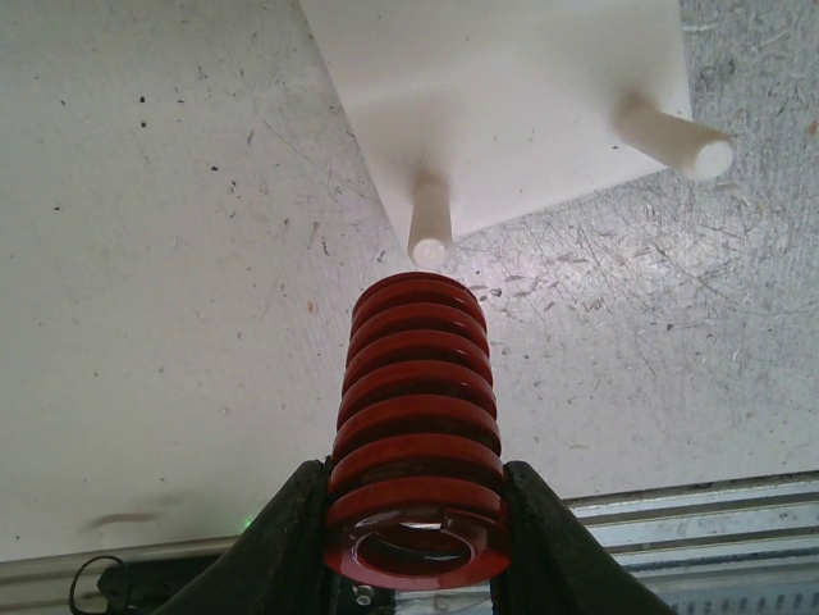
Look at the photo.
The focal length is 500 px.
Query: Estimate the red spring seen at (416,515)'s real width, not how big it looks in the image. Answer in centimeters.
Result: approximately 2.8 centimeters
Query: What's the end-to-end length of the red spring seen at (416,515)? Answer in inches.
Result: approximately 2.4 inches
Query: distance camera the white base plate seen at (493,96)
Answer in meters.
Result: approximately 0.181 meters
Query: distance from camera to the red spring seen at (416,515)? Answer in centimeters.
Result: approximately 7.2 centimeters
